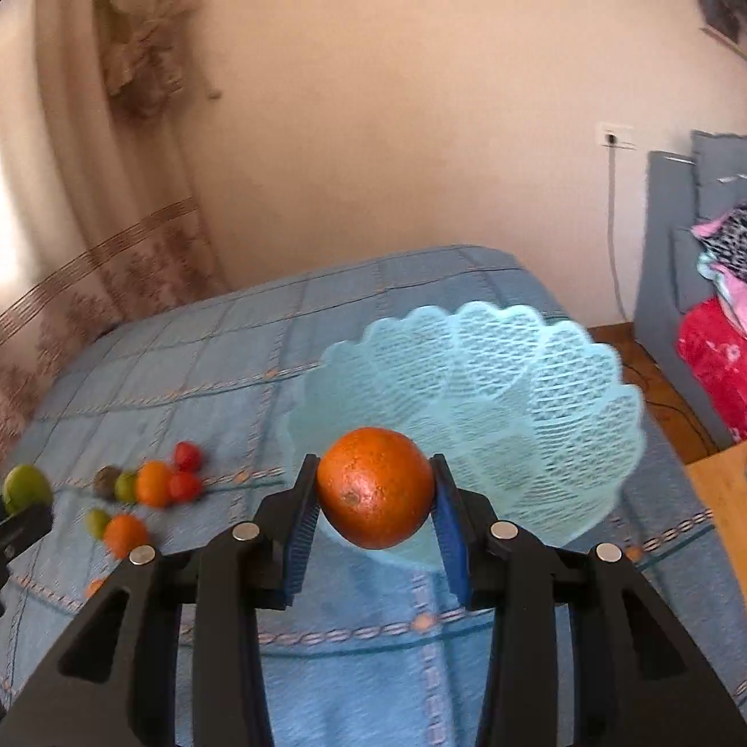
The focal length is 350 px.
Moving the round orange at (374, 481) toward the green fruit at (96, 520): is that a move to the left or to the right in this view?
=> Left
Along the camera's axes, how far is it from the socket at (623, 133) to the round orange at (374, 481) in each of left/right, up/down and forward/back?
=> Left: 92.6 centimeters, down: 93.0 centimeters and back: 71.5 centimeters
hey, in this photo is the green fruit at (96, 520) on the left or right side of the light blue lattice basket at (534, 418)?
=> Left
